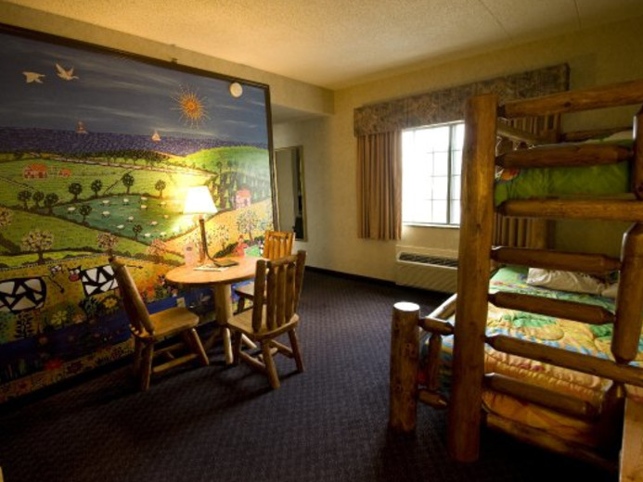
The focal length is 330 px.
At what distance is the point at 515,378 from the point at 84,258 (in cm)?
290

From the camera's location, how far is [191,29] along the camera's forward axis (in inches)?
101

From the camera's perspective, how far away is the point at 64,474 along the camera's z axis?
1.63 metres

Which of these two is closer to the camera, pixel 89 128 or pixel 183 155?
pixel 89 128

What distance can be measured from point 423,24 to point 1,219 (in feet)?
11.2

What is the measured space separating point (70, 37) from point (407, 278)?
3.95 m

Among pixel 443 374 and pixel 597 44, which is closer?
pixel 443 374

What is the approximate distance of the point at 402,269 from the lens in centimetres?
419

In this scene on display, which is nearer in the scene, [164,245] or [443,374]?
[443,374]

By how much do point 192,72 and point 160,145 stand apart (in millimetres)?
765

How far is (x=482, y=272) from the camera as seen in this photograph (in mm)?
1428

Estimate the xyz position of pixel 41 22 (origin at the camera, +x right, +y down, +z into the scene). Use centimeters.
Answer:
(-193, -150, 215)

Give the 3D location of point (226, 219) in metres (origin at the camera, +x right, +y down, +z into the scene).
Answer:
(-0.99, -0.23, 3.35)

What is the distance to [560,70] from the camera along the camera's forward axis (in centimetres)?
296

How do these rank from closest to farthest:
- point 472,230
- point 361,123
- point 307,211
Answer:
point 472,230, point 361,123, point 307,211

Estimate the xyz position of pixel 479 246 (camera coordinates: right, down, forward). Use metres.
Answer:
(0.65, 0.02, 1.41)

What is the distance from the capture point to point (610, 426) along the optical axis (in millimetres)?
1357

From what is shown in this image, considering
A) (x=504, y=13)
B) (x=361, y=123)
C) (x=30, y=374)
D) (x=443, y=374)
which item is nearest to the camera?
(x=443, y=374)

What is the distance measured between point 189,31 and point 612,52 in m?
3.52

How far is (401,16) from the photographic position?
2567 mm

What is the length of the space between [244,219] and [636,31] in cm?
375

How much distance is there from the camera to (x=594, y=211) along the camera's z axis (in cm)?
120

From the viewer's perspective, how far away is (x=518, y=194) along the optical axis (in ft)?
4.55
